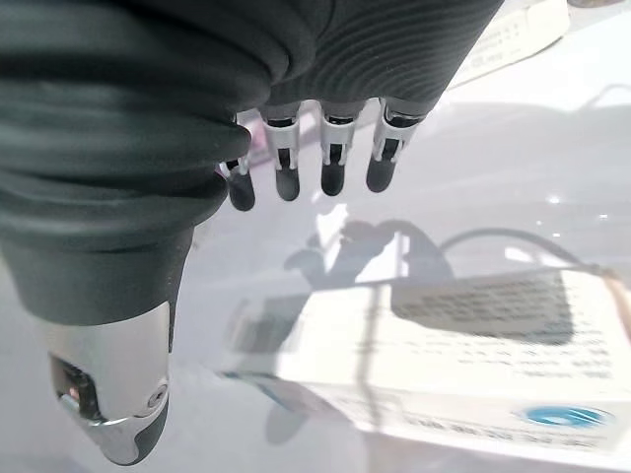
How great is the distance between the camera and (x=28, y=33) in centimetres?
3.4

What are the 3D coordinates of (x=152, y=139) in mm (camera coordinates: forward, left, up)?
(46, 24, 15)

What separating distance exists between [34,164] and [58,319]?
0.028 metres

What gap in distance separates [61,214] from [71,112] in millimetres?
15

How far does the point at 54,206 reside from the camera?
0.149ft

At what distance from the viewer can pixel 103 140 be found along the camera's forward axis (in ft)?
0.140

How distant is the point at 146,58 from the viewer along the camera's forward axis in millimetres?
41

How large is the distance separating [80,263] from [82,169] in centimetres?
1.6

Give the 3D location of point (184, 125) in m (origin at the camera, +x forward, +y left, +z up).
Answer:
(0.049, 0.020, 0.018)

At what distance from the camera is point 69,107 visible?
4.1 cm

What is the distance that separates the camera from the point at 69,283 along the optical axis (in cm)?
5.0

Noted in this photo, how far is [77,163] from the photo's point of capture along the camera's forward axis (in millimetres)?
43

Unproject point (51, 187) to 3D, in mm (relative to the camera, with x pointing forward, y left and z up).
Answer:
(44, 38, 7)

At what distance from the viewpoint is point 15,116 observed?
0.127 feet

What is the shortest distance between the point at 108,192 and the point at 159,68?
0.80 inches

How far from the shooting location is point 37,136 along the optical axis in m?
0.040
